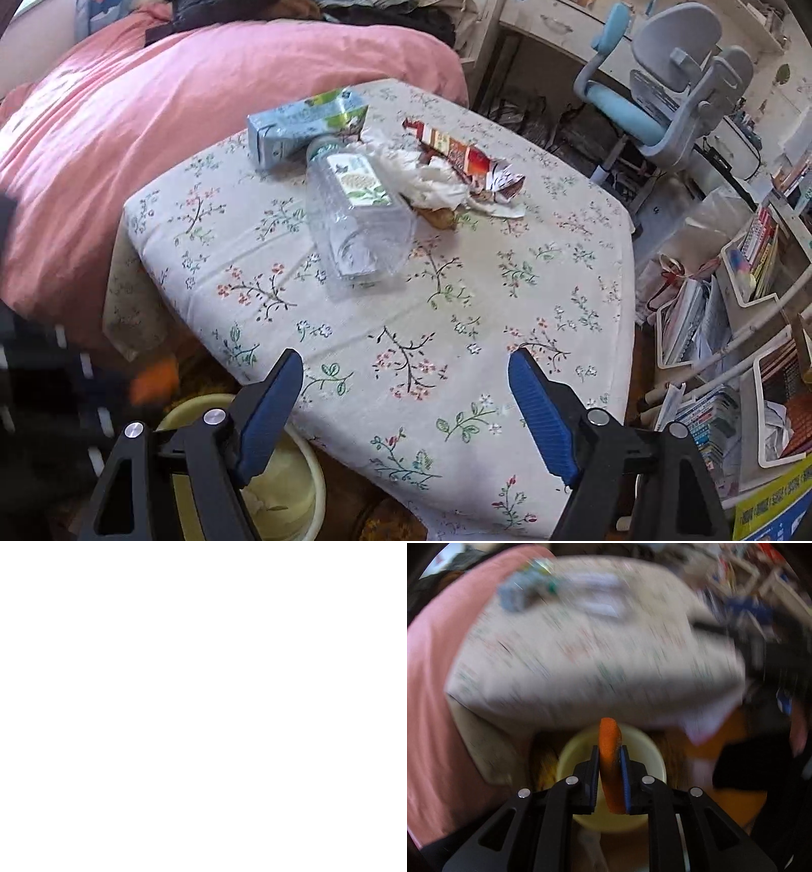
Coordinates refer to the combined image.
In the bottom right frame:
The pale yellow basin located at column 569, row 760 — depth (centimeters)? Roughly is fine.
The depth is 27 cm.
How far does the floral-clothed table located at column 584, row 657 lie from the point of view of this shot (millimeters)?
That's 134 mm.
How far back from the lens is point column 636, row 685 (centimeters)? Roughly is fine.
I'd say 14 cm.
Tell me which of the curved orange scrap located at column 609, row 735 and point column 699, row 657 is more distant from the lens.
Point column 699, row 657 is deeper.
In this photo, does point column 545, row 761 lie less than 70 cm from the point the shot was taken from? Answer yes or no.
yes
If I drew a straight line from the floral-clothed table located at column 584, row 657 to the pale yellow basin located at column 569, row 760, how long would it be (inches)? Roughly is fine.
That's roughly 8 in.
